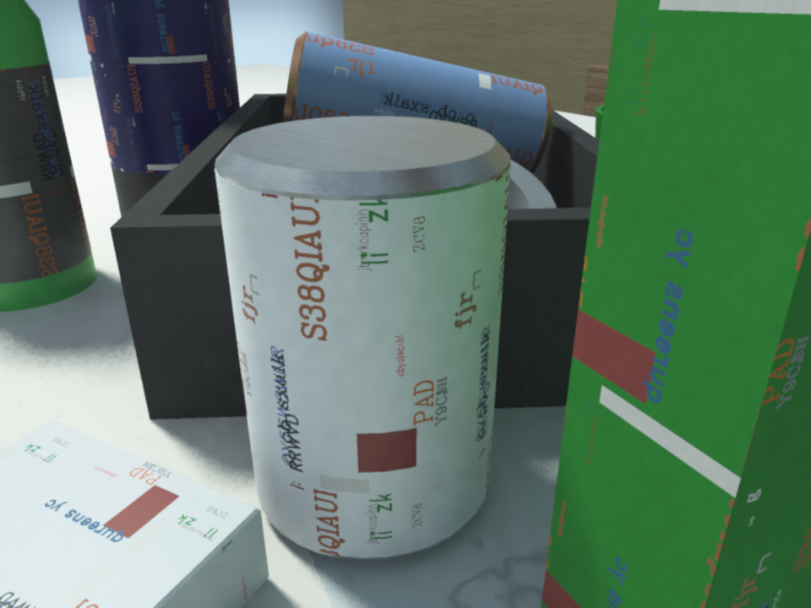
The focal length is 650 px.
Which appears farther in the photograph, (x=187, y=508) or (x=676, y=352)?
(x=187, y=508)

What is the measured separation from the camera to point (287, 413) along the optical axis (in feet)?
0.536

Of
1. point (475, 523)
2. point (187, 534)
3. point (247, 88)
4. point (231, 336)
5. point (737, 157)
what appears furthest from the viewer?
point (247, 88)

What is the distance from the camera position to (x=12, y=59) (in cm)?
29.1

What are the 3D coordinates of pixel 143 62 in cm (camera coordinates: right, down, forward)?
(-15.2, -14.1, 38.0)

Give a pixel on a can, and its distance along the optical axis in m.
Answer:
(416, 92), 0.320 m

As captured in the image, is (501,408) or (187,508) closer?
(187,508)

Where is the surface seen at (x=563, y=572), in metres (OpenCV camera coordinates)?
(0.034, 0.058, 0.141)

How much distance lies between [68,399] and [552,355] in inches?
7.38

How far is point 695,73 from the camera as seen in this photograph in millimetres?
88

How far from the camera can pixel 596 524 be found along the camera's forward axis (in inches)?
5.01

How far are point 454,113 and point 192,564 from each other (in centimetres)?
24.4

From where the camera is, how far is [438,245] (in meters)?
0.143

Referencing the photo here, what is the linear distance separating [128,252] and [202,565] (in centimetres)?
10.9

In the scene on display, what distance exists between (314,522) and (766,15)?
15.1 cm

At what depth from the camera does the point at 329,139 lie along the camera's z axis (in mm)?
164

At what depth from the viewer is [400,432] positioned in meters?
0.161

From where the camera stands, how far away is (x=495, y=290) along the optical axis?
0.544ft
